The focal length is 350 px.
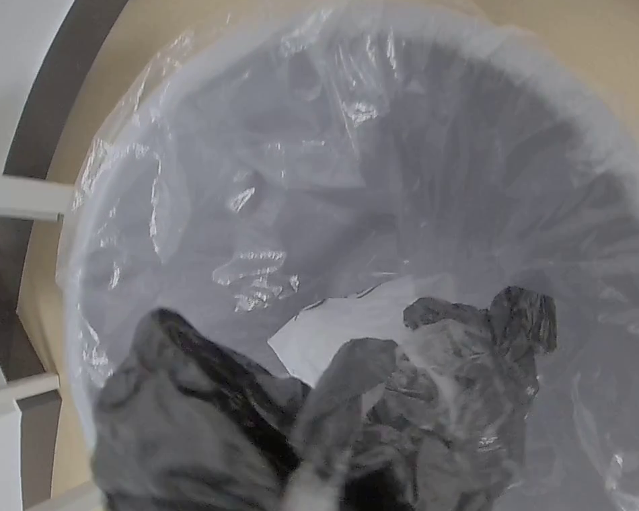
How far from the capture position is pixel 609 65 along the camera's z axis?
9.46 inches

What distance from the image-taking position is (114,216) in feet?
0.436

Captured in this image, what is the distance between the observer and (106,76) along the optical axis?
0.562m

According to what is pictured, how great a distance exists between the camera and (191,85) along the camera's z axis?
0.348 ft

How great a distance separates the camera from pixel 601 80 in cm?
24.4

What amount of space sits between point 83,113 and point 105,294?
63.9 cm

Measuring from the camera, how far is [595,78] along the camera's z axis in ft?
0.809

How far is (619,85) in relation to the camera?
9.28 inches

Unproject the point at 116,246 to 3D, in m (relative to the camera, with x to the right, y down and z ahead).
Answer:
(-0.085, -0.006, 0.138)

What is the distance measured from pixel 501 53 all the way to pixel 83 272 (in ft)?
0.531

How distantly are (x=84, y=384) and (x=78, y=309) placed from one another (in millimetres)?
33

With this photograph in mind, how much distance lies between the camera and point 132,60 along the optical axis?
52.9 centimetres

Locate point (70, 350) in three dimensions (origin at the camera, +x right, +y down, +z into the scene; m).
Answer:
(-0.112, 0.037, 0.135)

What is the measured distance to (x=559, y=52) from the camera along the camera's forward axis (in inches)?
10.30

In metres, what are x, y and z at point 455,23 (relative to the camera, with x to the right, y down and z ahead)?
(0.030, -0.058, 0.074)
